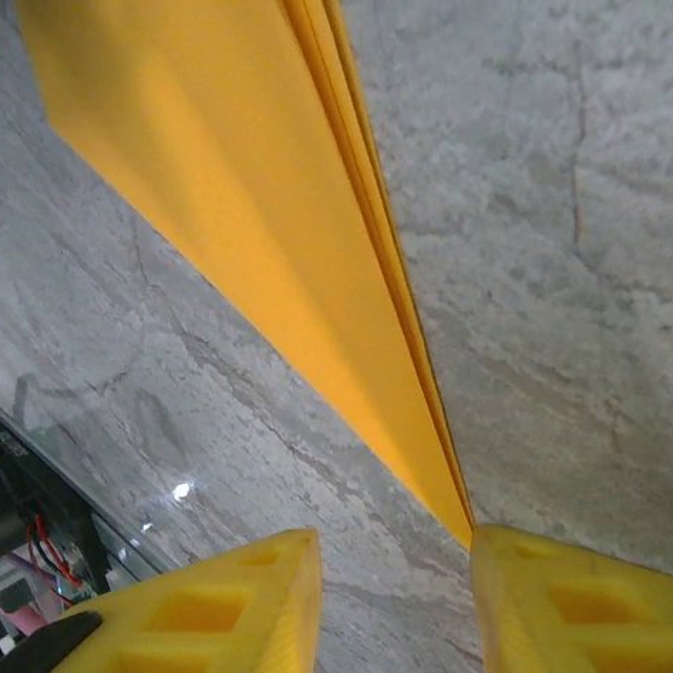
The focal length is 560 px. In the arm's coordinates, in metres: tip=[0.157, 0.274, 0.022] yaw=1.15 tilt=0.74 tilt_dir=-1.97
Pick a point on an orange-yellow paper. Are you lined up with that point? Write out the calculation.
Orange-yellow paper: at (215, 110)
Spot straight below the gripper: (434, 522)
Error right in the picture ≈ -0.046 m
Error up in the picture ≈ 0.067 m
Picture right, in the arm's axes = (cos(yaw), sin(yaw)) = (cos(1.15), sin(1.15)) = (0.408, 0.913)
Picture up, in the arm's axes = (-sin(yaw), cos(yaw)) = (-0.913, 0.408)
Move = error right × picture right + error up × picture up = -0.046 × (0.408, 0.913) + 0.067 × (-0.913, 0.408) = (-0.080, -0.015) m
Target = tip + move = (0.157, 0.274) + (-0.080, -0.015) = (0.077, 0.259) m
Distance to move = √((-0.080)² + (-0.015)²) = 0.081 m
Lined up (within 0.02 m)? 0.081 ≥ 0.02, so no
